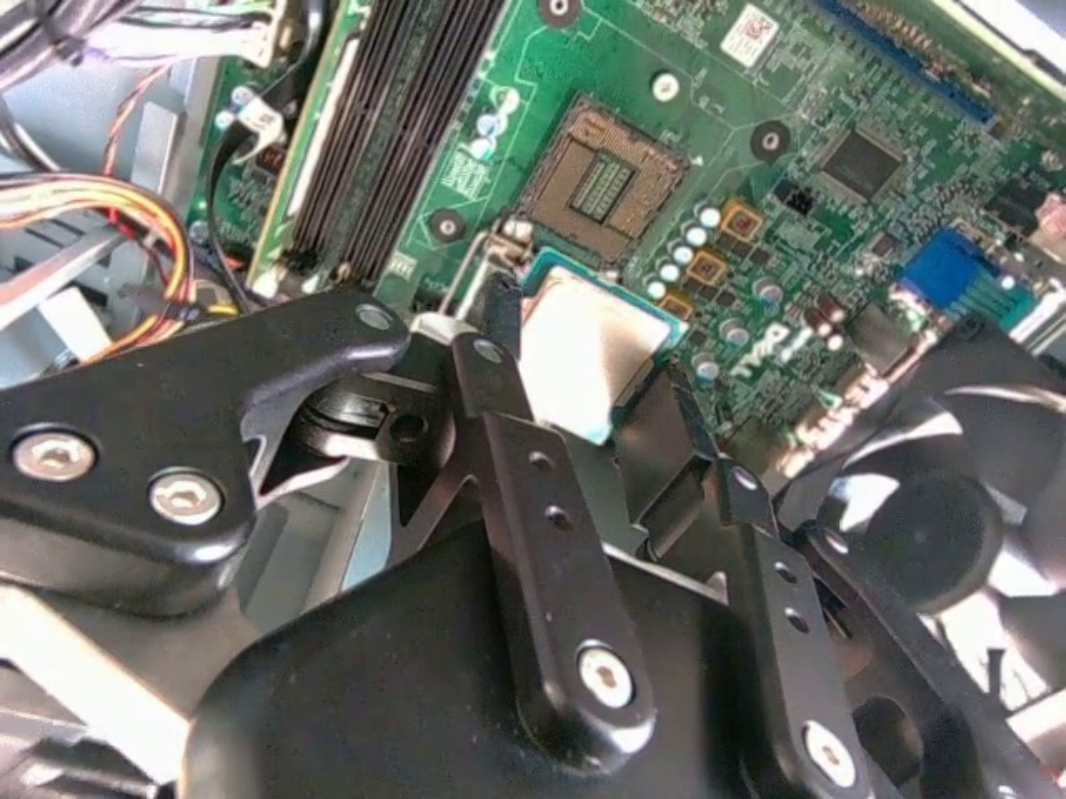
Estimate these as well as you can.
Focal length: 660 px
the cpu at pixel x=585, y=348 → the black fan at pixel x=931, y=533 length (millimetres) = 97
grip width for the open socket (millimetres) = 40
